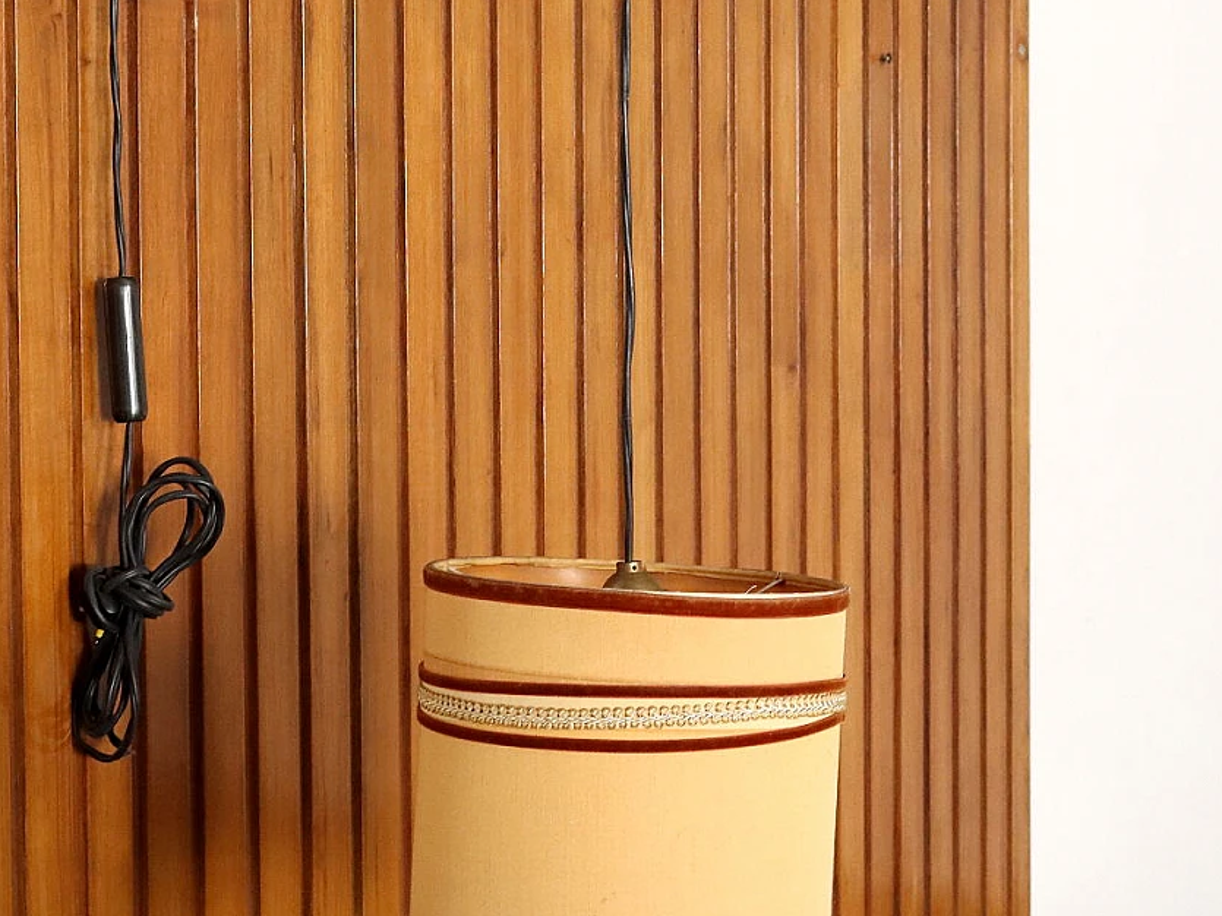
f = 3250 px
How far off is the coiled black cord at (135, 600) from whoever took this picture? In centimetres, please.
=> approx. 173.4 cm
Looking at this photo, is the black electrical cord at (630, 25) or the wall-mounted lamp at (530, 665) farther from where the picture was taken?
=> the black electrical cord
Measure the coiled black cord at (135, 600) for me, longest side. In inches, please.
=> approx. 6.7 in
